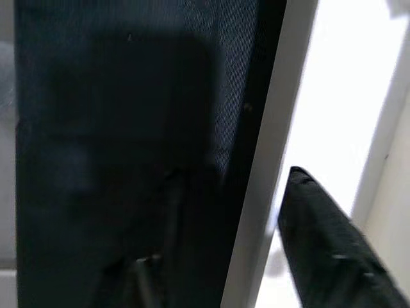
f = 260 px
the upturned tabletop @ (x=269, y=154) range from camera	3.3 in
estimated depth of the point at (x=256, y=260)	3.3 in
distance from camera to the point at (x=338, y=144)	5.1 in
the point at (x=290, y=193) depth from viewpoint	3.3 in
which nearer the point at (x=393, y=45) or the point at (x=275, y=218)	The point at (x=275, y=218)
